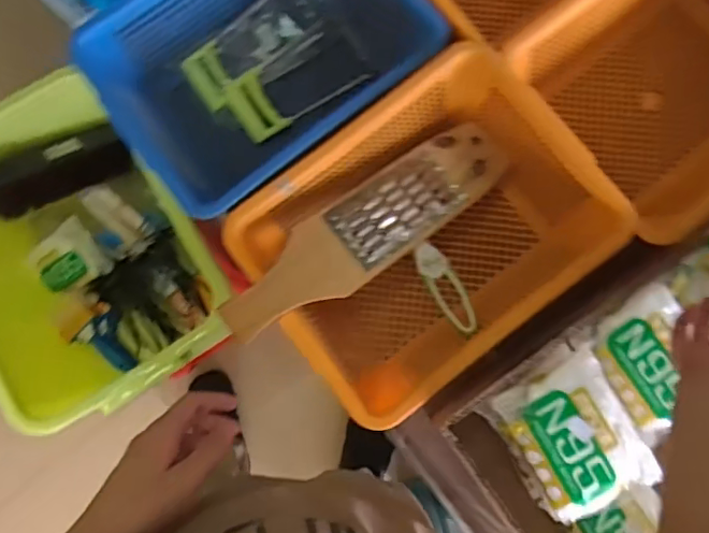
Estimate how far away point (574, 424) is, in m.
0.583
